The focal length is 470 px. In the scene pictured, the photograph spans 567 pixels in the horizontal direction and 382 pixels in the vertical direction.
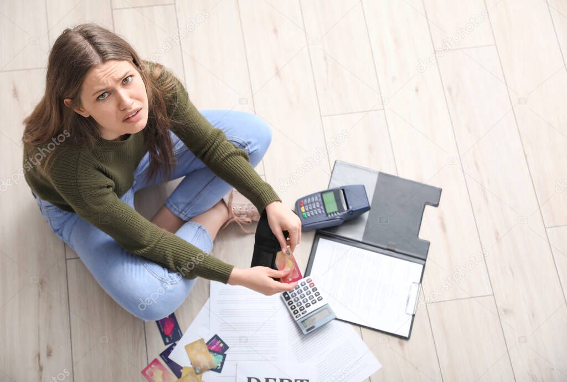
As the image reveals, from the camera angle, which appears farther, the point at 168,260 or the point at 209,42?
the point at 209,42

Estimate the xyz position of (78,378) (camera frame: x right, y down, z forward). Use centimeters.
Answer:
(-56, 51, 128)

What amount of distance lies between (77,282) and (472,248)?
1.16 meters

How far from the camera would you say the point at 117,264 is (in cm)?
114

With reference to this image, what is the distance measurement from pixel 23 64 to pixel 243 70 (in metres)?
0.69

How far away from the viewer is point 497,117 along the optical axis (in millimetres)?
1516

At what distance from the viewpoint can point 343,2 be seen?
5.18 feet

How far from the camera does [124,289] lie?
114 cm

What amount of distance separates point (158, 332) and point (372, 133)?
0.88 metres

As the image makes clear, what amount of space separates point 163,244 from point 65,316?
0.47 m

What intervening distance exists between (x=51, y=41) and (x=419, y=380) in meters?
1.52

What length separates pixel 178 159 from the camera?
49.0 inches

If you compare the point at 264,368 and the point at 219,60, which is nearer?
the point at 264,368

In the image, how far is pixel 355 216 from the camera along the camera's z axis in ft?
4.50

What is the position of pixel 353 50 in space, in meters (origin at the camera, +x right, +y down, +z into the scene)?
(0.23, -0.46, 1.55)

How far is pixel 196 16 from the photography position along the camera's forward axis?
5.05 ft

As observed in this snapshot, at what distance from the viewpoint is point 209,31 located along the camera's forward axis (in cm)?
153

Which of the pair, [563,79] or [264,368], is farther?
[563,79]

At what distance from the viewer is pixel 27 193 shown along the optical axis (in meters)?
1.39

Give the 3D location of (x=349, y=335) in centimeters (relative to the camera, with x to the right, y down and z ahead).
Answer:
(19, 41, 131)

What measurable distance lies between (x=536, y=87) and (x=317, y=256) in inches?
36.4
